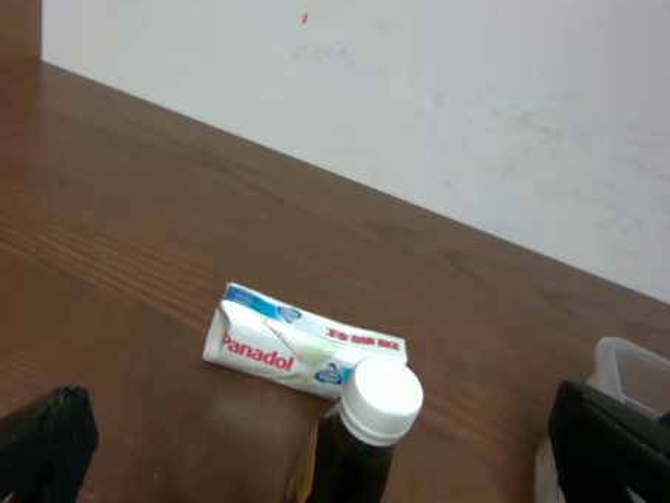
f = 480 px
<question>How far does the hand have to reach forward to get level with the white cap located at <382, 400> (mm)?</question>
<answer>66</answer>
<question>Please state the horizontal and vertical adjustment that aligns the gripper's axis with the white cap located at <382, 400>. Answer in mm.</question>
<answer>right by 28; down by 64</answer>
